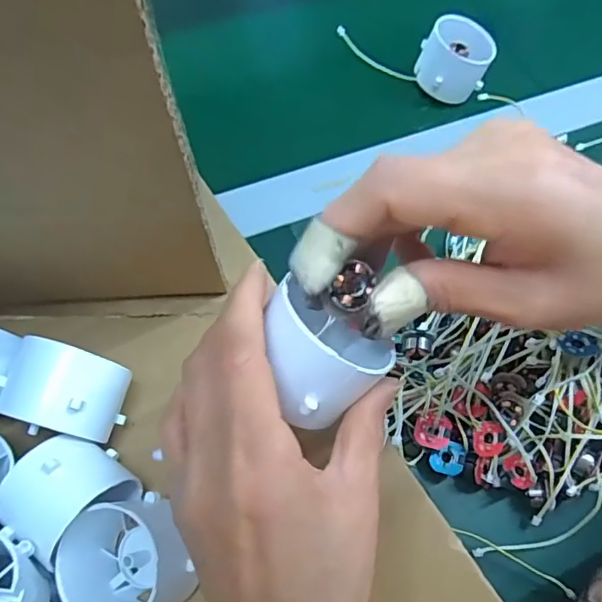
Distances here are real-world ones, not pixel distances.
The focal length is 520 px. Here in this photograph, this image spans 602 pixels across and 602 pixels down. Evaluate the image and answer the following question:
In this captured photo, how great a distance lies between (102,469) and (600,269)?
19.7cm

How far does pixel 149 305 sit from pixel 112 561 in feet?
0.42

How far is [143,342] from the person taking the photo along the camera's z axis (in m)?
0.27

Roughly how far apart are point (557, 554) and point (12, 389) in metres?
0.29

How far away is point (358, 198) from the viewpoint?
15.7cm

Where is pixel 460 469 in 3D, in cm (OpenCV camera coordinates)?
(9.0, 9.6, 28.4)

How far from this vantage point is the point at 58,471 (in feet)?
0.67

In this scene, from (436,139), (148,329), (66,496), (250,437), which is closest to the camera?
(250,437)

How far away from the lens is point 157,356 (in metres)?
0.27

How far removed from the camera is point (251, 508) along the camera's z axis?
0.14 m

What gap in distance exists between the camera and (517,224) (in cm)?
14.9

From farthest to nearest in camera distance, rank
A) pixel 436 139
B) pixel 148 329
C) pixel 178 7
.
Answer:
1. pixel 178 7
2. pixel 436 139
3. pixel 148 329

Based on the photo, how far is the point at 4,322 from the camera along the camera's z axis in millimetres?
284

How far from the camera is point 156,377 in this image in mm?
267

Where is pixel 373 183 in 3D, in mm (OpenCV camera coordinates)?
(20, -31, 154)

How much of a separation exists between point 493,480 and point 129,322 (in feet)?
0.72

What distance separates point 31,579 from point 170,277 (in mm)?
155

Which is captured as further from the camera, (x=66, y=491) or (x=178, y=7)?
(x=178, y=7)

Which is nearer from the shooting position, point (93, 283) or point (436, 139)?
point (93, 283)

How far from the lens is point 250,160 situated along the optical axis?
17.35 inches

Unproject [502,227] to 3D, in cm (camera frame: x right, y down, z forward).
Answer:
(5.6, -1.9, 15.0)

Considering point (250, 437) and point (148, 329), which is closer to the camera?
point (250, 437)

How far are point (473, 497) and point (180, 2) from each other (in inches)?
21.49
